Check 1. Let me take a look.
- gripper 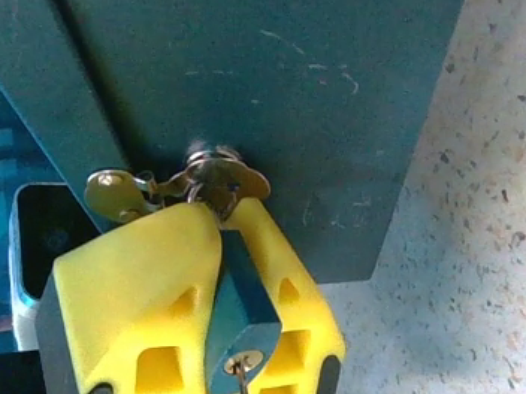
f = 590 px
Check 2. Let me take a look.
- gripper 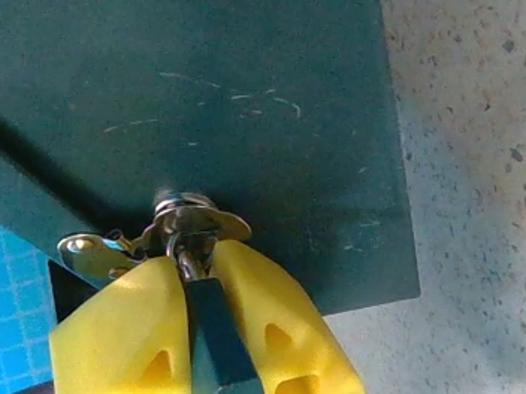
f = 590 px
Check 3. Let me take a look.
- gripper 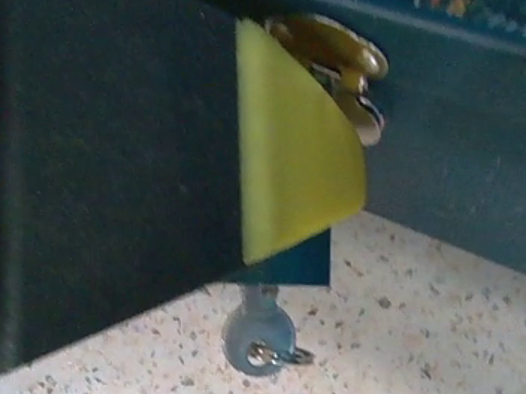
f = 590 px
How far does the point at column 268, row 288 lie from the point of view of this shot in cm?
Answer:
around 10.9 cm
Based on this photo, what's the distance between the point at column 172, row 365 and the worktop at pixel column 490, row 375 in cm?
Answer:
around 10.2 cm
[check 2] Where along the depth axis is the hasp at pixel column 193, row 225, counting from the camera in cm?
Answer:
around 11.0 cm
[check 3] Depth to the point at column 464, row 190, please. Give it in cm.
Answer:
around 12.8 cm
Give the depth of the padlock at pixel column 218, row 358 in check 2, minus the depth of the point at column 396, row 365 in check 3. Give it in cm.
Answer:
-8.4 cm
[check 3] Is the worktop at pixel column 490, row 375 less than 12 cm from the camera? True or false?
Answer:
false
